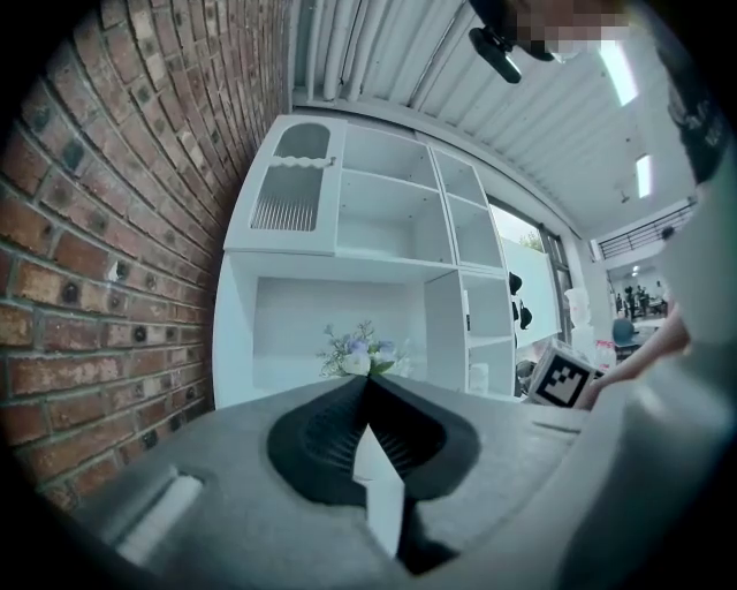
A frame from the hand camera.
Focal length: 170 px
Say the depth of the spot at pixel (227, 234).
Looks like 37.0 cm.
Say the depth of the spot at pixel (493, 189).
Looks like 170.5 cm.
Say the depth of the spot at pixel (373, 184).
Looks like 57.9 cm.
